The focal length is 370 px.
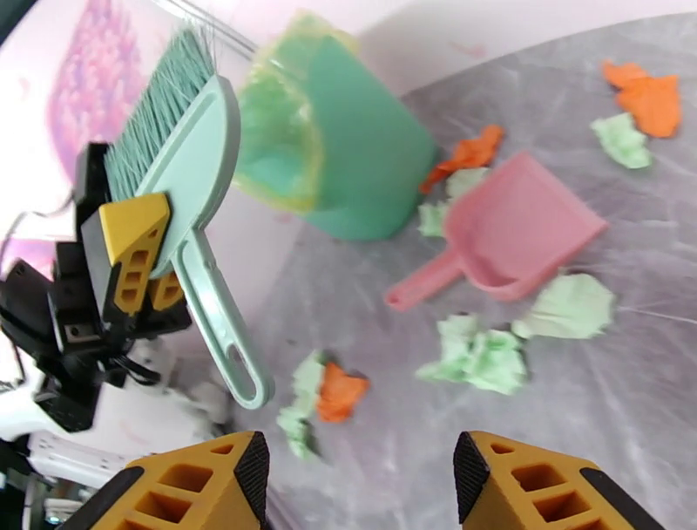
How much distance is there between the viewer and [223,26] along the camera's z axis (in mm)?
646

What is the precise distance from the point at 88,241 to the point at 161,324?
2.67 inches

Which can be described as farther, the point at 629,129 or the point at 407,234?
the point at 407,234

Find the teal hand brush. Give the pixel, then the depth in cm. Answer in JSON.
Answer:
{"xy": [187, 148], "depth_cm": 15.0}

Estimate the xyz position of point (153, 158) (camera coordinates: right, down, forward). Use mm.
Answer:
(-108, -57, 165)

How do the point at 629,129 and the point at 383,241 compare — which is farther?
the point at 383,241

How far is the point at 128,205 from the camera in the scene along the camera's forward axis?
151mm

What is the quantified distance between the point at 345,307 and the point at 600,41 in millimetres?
513

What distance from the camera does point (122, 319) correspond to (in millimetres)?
163

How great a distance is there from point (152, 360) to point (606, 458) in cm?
64.8

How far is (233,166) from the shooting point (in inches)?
5.54

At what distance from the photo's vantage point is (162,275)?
167 millimetres

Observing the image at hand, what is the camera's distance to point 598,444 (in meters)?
0.178

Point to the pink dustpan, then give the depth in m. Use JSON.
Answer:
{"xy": [523, 227], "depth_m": 0.322}

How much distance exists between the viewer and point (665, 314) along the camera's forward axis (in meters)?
0.179

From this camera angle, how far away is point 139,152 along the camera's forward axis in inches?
6.81

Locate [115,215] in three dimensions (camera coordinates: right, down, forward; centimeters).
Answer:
(-11.7, -2.4, 14.7)

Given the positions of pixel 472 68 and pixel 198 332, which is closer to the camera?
pixel 472 68

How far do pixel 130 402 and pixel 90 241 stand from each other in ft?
2.110
